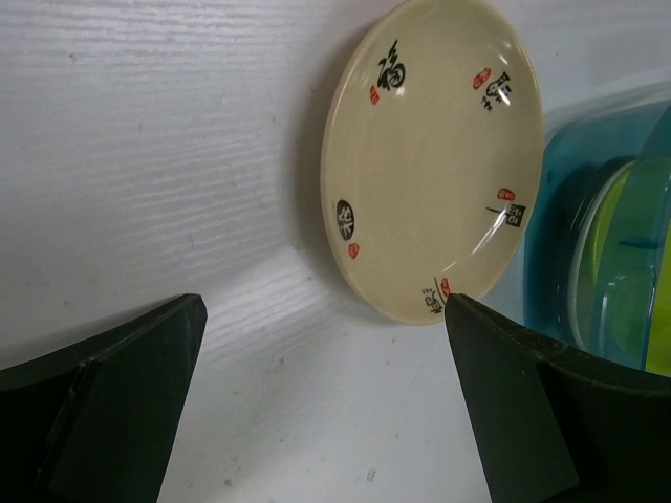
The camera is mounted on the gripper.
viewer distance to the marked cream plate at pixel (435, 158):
20.6 cm
